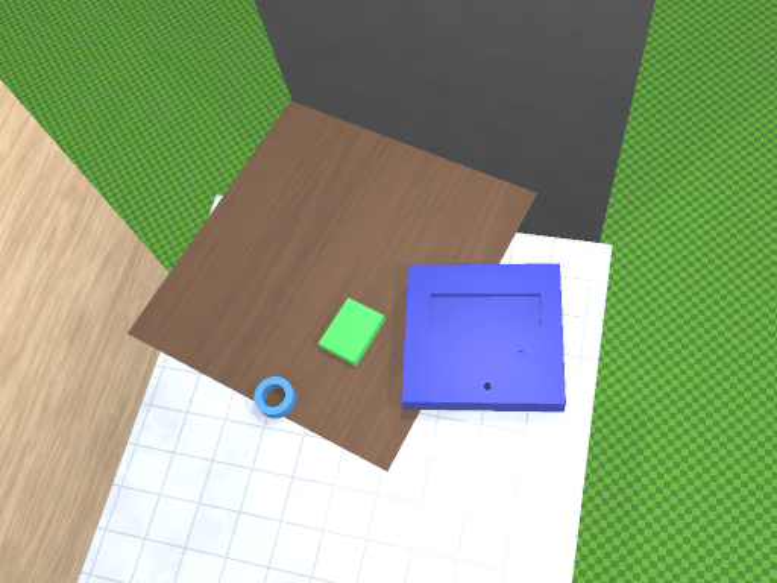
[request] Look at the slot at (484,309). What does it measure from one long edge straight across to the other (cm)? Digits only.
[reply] 4.7
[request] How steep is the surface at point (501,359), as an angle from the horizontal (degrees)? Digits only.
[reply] 0
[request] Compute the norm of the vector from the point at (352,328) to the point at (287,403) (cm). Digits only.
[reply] 13.2
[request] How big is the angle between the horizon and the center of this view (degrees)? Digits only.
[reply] 64
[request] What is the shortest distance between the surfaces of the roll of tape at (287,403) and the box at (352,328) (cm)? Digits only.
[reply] 6.5
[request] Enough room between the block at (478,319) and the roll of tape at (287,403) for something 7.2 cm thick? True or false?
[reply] True.
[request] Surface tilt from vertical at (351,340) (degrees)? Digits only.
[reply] 90
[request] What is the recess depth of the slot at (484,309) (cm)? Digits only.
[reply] 0.7
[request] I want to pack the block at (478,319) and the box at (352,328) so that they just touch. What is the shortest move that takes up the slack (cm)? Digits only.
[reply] 3.2
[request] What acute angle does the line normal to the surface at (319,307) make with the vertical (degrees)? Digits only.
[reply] 0
